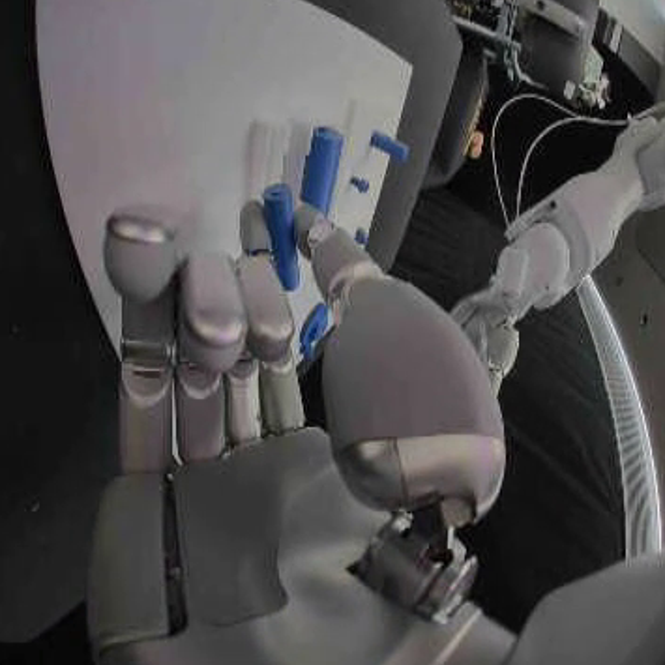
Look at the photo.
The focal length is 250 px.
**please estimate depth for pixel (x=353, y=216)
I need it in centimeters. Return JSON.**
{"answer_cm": 31.4}

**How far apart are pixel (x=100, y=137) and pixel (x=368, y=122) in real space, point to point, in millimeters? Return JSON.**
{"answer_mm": 248}

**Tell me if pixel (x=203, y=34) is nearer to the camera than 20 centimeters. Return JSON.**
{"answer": true}

